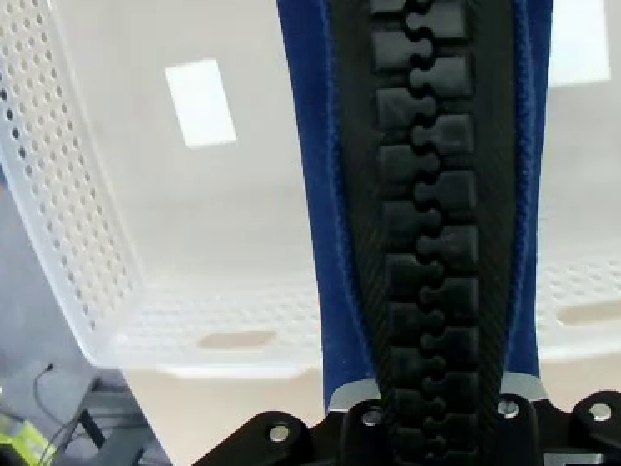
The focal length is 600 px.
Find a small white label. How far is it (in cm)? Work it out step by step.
Pixel: (198, 92)
Opposite edges: (190, 63), (211, 145)
Size in the image = √((211 − 190)² + (145 − 63)²) = 85 px
Physical size ≈ 5.1 cm
Depth = focal length × physical size ÷ size in the image = 600 × 5.1 ÷ 85 = 36.0 cm
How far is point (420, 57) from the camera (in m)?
0.073
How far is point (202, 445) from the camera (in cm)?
46.1
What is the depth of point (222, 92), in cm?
34.1
